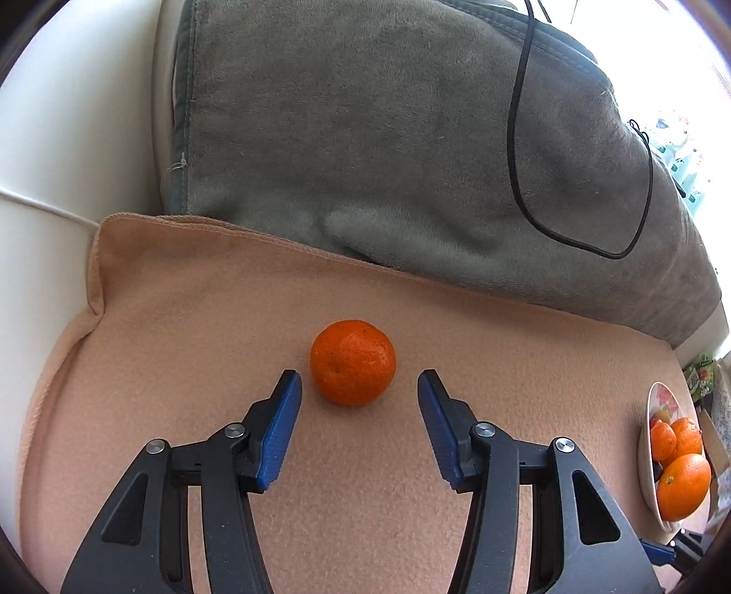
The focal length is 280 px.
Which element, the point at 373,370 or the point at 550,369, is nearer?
the point at 373,370

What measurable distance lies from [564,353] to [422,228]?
16.6 centimetres

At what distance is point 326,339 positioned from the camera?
0.411ft

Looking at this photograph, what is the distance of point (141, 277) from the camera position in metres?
0.134

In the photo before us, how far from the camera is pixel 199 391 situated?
4.59 inches

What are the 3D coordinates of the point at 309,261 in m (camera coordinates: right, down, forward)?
(-0.032, -0.027, 0.175)

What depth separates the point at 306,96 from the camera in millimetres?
121

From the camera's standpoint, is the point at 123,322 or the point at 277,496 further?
the point at 123,322

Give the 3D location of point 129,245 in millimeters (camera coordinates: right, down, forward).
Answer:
(-136, -35, 121)

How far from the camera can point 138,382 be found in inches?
4.20

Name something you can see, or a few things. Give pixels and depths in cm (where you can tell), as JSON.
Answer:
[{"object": "peach blanket", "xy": [182, 320], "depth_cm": 13.7}, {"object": "white wall", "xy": [68, 114]}, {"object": "small mandarin", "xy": [352, 363], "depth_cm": 11.9}, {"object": "black cable", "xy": [511, 137]}, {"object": "grey cushion", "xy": [388, 137], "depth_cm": 13.7}]

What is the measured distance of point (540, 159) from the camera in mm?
121

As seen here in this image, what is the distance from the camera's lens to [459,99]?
112 mm

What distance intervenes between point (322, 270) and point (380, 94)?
0.113 m

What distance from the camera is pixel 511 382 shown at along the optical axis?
0.165 meters

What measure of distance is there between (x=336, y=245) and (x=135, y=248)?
13.2 centimetres

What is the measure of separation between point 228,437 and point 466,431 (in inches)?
2.91

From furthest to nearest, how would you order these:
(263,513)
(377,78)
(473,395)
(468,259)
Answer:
1. (468,259)
2. (473,395)
3. (377,78)
4. (263,513)
